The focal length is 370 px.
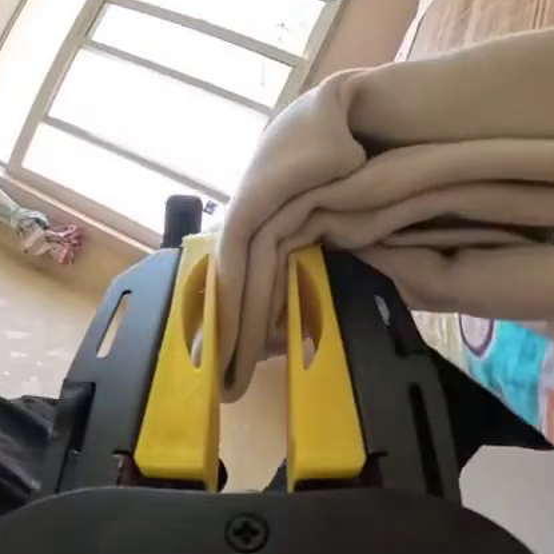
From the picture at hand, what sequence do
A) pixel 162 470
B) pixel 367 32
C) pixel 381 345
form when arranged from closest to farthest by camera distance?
pixel 162 470, pixel 381 345, pixel 367 32

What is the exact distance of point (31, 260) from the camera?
1.485 m

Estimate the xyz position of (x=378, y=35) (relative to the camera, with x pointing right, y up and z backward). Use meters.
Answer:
(0.487, 1.084, -1.455)

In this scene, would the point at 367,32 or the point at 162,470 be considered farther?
the point at 367,32

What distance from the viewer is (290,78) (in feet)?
5.319

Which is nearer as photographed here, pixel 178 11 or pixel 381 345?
pixel 381 345

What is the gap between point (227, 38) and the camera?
1.601m

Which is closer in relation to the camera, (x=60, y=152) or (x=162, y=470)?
(x=162, y=470)

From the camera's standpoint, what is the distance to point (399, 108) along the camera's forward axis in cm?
8.7

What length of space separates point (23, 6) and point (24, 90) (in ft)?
2.019

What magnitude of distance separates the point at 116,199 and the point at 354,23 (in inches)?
56.54

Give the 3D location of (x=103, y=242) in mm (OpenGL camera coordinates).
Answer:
(-790, 151, -1577)

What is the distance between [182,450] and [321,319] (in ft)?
0.143

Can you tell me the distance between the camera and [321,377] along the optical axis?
7.6 centimetres

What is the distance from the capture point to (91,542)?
4.3 centimetres

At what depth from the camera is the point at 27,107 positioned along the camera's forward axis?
1665 millimetres

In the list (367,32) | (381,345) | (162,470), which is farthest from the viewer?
(367,32)

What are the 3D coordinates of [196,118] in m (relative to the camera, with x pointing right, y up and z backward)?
(-0.381, 0.767, -1.673)

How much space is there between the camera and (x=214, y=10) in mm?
1589

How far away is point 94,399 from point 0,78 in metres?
2.545

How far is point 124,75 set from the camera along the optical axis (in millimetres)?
1632

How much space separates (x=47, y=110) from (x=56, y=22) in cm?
57.8

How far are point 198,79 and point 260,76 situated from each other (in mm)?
309
